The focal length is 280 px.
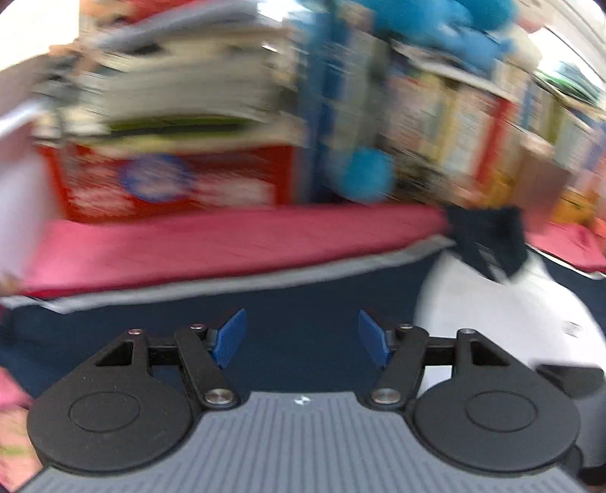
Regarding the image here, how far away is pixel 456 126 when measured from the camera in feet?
1.400

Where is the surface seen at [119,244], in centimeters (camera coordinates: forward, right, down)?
(29.2, -22.6, -0.4)

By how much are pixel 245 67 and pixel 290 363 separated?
274 mm

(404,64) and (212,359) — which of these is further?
(404,64)

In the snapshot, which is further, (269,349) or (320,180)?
(320,180)

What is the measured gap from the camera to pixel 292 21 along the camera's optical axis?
0.258 m

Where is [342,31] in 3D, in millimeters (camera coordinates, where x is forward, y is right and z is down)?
(281, 47, -274)

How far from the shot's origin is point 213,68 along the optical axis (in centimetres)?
23.3

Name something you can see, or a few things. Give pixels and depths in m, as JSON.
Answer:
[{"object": "red box", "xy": [174, 178], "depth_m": 0.357}, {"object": "dark collar", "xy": [488, 238], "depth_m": 0.348}, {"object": "pink bedspread", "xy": [212, 242], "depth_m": 0.312}]

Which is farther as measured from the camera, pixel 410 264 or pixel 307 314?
pixel 410 264

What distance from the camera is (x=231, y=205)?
389mm

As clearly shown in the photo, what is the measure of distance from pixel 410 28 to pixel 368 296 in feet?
1.262

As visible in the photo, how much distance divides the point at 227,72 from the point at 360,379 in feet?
0.993

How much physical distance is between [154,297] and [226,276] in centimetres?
7.6

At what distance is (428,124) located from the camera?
420mm

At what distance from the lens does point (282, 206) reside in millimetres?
402

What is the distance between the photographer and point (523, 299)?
27.3 cm

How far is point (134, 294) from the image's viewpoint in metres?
0.241
